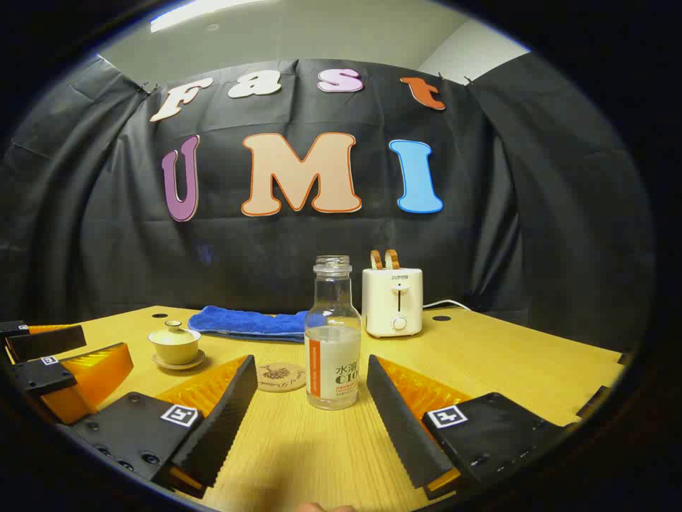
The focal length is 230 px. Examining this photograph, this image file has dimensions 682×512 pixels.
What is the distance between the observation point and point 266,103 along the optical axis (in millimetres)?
611

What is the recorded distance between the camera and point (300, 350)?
390 millimetres

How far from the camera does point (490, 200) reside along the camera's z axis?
2.326ft

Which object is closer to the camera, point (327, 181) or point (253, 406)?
point (253, 406)

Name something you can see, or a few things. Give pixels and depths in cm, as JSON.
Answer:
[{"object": "coaster", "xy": [281, 377], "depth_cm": 28.1}, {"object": "bottle", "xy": [332, 334], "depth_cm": 21.2}]

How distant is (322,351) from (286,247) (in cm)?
46.1

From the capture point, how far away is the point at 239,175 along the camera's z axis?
0.600 meters

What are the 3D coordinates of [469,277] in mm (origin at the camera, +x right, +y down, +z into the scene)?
(463, 83, 714)

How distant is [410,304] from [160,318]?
68.7 cm

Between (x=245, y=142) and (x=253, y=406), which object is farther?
(x=245, y=142)

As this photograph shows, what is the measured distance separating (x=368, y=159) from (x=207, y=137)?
55.5cm

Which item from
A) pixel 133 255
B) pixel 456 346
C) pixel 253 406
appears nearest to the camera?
pixel 253 406

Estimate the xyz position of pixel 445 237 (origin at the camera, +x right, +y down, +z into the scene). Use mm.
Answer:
(338, -67, 678)

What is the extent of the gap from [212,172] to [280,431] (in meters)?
0.751

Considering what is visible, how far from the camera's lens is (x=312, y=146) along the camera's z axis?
2.008 feet

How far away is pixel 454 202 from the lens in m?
0.684

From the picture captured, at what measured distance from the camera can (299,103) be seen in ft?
2.046

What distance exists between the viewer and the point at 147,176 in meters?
0.556
